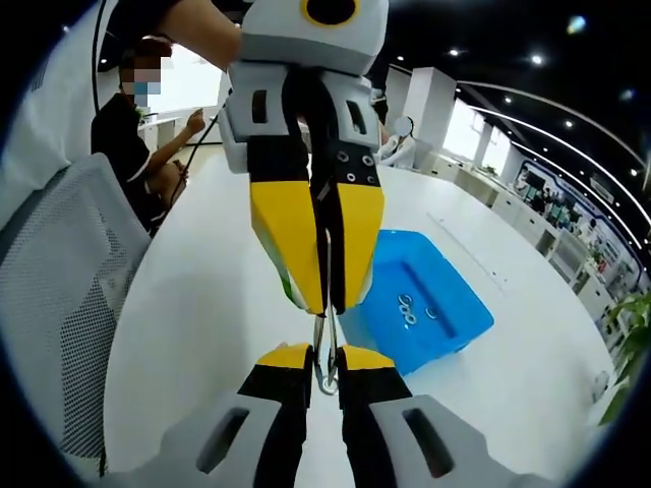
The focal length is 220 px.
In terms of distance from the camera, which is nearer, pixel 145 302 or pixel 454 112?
pixel 145 302

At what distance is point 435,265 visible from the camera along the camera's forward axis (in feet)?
0.835

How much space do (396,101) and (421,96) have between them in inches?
28.49

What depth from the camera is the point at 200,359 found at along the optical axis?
0.140 m

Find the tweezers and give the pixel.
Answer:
[323, 340]

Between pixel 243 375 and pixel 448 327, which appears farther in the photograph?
pixel 448 327

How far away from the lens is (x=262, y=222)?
0.068 m

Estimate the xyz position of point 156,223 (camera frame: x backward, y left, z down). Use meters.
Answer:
(-0.676, 0.705, -0.106)

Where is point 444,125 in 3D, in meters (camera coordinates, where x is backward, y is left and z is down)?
(-3.546, -2.492, -2.638)

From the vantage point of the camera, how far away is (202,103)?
118.39 inches

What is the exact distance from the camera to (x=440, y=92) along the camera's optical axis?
3.028 meters

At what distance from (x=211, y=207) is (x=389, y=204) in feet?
1.273

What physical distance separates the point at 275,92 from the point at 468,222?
2.144 ft

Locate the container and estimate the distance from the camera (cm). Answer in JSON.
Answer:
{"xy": [454, 321], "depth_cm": 21.5}

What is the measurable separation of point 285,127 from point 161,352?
0.648 ft

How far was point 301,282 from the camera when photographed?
0.069 metres

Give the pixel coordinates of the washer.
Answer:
[327,384]

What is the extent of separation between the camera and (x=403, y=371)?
15.6 centimetres

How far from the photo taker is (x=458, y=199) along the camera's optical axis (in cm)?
75.1

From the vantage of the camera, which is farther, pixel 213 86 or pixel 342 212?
pixel 213 86
